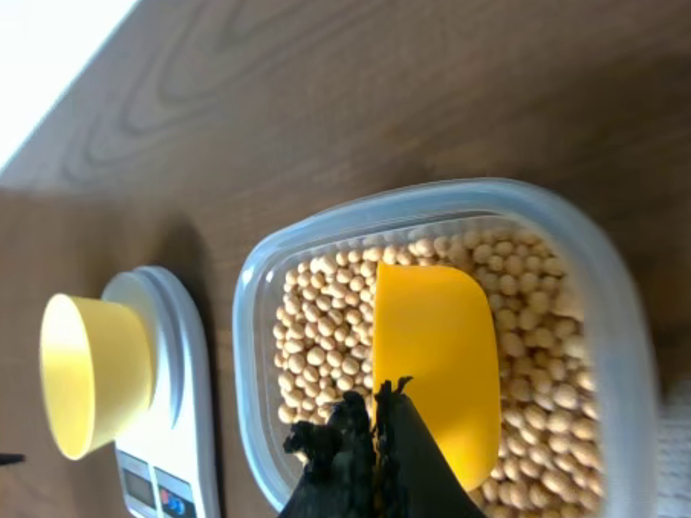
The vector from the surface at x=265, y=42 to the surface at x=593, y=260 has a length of 28.3 cm.
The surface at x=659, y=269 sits 16.5 cm from the camera.
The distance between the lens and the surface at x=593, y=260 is 11.5 cm.
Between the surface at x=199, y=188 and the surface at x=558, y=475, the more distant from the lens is the surface at x=199, y=188.
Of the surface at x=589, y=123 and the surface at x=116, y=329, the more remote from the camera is the surface at x=116, y=329.
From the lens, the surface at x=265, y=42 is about 33.1 cm away.
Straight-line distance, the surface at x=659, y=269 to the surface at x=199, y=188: 32.3 cm.
